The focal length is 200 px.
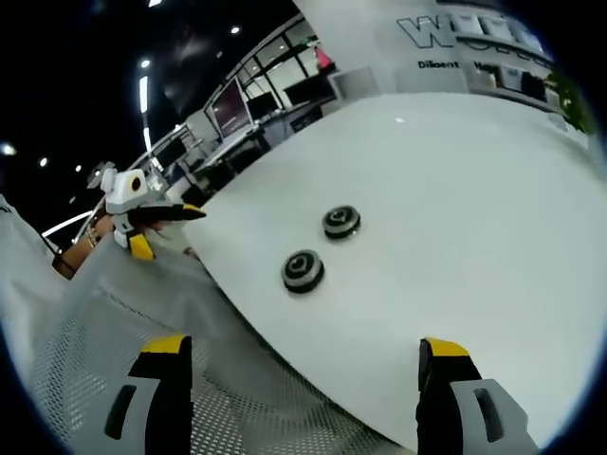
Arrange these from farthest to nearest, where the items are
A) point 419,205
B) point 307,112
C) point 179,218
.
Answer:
point 307,112
point 179,218
point 419,205

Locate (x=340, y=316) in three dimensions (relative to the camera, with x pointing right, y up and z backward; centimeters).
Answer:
(2.9, -6.2, -15.8)

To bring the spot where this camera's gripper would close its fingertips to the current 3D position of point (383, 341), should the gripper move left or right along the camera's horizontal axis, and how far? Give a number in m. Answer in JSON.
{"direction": "right", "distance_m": 0.053}

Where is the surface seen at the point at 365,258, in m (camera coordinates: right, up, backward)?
(0.058, -0.016, -0.189)

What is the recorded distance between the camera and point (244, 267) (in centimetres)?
26.0

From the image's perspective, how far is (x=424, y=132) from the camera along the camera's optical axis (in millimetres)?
335

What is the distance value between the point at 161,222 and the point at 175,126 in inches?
206.82

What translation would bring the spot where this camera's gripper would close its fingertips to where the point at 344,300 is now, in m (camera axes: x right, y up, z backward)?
(0.030, 0.011, -0.041)

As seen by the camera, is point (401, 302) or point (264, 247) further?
point (264, 247)

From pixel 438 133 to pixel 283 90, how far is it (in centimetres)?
379.6

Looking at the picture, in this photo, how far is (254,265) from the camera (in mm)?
254

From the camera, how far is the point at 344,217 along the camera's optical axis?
0.212 meters

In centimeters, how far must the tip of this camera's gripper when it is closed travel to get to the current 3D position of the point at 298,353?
4.0

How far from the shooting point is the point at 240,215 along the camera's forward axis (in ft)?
1.268

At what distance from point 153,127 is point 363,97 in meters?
4.678

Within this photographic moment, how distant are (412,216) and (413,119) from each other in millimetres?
406

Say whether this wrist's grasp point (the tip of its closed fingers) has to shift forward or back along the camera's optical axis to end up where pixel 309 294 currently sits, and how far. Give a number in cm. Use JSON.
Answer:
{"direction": "forward", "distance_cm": 6.2}

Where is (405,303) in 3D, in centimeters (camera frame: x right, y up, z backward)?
(7.9, -4.9, -14.0)

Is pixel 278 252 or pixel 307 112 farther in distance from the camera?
pixel 307 112

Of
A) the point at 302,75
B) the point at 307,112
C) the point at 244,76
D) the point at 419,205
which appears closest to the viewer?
the point at 419,205

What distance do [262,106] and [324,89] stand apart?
3.267 feet

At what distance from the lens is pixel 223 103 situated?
27.30 inches

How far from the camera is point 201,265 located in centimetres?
35.0

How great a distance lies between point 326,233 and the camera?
0.224 m

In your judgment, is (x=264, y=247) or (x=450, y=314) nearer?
(x=450, y=314)

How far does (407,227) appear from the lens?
0.191m

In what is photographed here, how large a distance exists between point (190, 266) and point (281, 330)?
0.246m
